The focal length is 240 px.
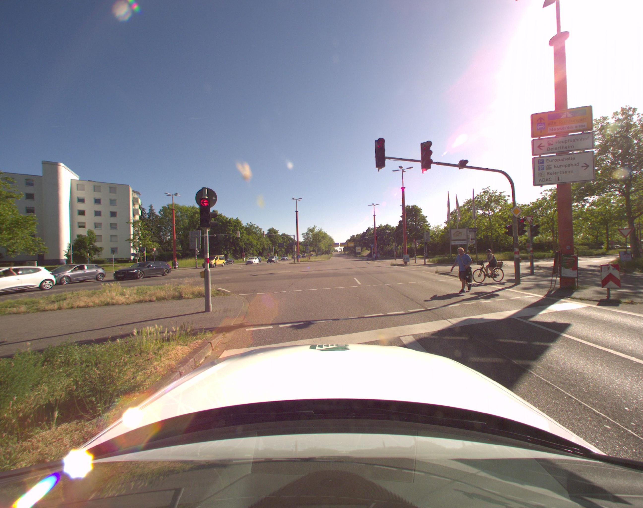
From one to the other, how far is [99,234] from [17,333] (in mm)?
66087

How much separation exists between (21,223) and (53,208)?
1770 centimetres

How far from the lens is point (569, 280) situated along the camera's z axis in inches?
467

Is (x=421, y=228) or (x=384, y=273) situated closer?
(x=384, y=273)

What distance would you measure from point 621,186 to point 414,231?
127 feet

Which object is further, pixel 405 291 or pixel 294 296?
pixel 405 291

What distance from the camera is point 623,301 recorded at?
23.0 ft

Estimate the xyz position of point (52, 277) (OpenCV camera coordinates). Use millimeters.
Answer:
(-16042, 1461, 14109)

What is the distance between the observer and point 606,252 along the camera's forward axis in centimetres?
4164

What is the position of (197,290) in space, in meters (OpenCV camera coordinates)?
(-5.28, 1.52, 9.90)

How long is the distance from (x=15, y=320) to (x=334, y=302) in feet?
29.2

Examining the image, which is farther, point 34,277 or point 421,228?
point 421,228

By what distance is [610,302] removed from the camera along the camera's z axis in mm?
6991

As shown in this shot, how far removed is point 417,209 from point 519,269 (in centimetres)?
4926

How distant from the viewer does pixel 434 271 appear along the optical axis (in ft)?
61.3

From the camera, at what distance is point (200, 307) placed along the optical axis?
7297 mm

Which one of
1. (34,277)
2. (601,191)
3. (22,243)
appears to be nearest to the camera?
(34,277)

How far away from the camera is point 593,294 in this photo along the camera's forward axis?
8289 mm

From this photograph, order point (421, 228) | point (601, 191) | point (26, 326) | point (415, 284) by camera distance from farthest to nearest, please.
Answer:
point (421, 228) > point (601, 191) > point (415, 284) > point (26, 326)

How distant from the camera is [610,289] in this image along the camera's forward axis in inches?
347

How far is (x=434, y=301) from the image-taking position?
7.62 meters

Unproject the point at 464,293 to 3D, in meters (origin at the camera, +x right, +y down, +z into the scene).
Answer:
(5.28, 1.52, 9.16)

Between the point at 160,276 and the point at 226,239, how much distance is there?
42412mm
